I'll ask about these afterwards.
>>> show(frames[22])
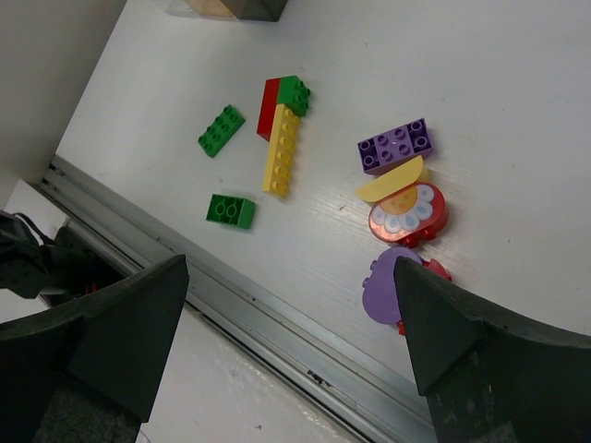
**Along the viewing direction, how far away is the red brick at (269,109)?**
~38.7 cm

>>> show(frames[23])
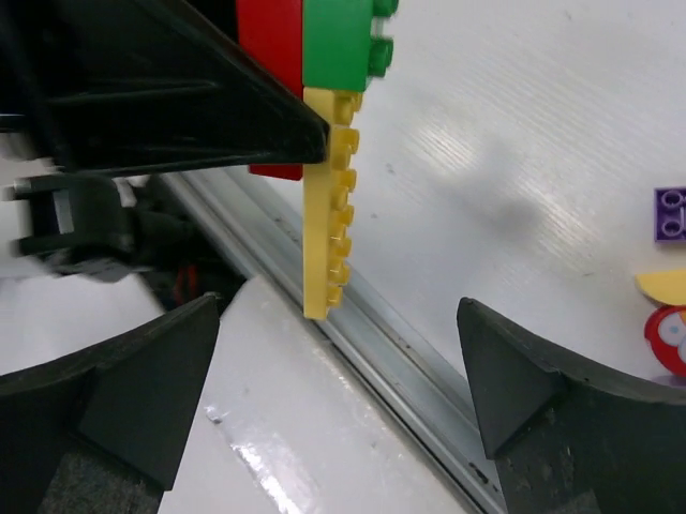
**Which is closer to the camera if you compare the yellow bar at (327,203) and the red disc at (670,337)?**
The yellow bar

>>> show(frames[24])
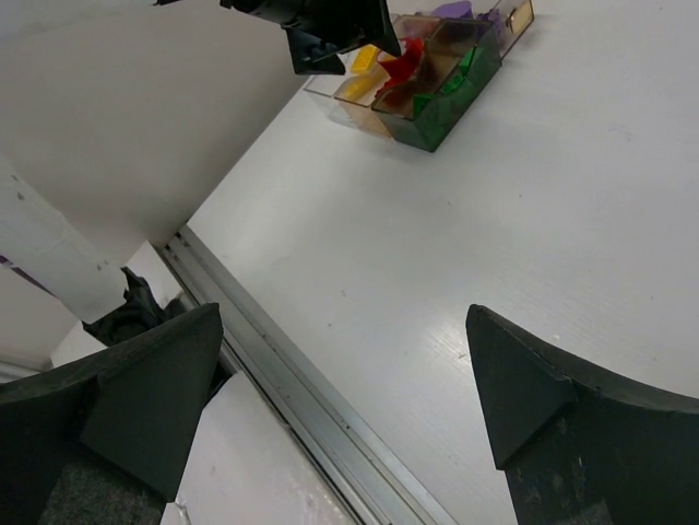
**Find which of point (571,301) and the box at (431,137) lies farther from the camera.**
The box at (431,137)

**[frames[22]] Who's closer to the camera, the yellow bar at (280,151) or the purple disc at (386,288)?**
The purple disc

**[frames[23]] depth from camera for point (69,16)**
~11.8 cm

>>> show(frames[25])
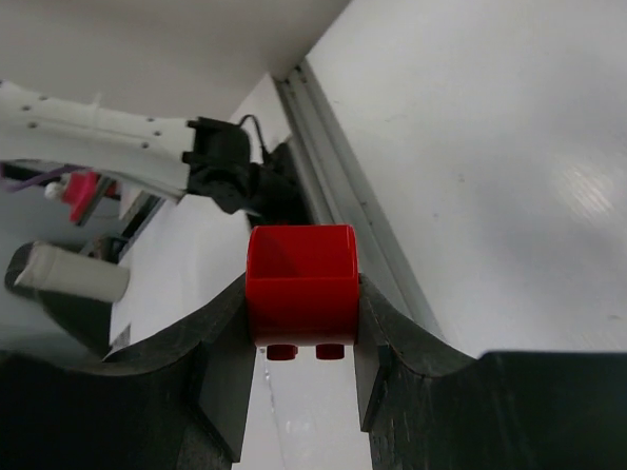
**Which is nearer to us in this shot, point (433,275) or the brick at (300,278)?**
The brick at (300,278)

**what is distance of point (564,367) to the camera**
~3.3 cm

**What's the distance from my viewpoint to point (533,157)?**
~32.6 cm

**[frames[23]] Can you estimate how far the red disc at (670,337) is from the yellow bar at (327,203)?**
~20.2 cm

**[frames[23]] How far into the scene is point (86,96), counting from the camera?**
~12.5 cm

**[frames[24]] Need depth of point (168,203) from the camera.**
~78.3 cm

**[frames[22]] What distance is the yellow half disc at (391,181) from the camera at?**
~30.5 cm

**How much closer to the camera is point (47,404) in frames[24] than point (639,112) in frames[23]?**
19.3 cm

